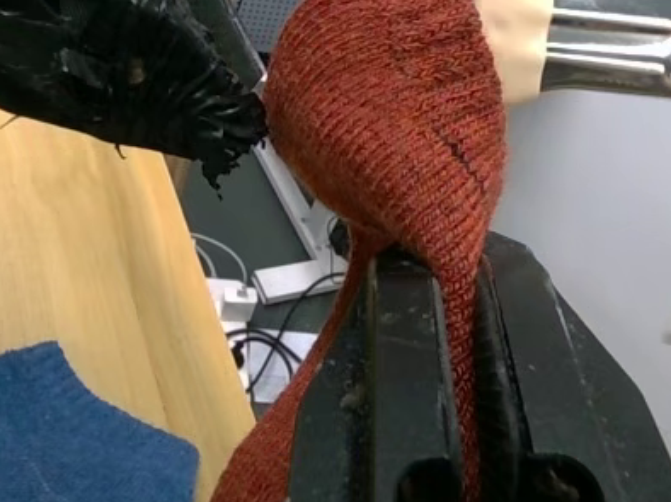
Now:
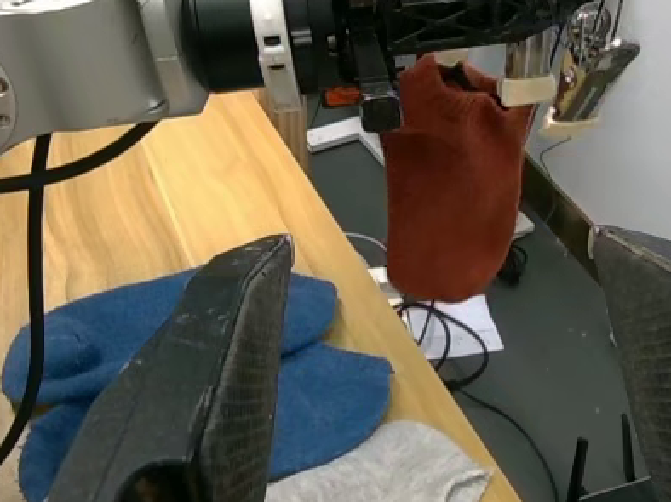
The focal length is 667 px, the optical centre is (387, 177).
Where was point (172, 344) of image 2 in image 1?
on the gripper
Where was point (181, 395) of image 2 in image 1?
on the gripper
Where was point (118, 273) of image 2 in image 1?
out of view
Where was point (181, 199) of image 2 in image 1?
out of view
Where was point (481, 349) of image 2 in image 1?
hidden
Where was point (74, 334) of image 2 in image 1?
out of view
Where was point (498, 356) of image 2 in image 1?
hidden
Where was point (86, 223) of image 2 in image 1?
out of view
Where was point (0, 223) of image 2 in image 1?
out of view
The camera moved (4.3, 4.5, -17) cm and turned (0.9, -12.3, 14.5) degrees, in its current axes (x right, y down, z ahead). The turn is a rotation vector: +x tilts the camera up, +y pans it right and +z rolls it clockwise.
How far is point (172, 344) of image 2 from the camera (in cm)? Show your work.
Match in image 1: it moves with the camera, so can't triangulate
Estimated depth: about 7.2 cm
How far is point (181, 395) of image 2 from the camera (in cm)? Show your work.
Match in image 1: it moves with the camera, so can't triangulate
Estimated depth: about 6.6 cm
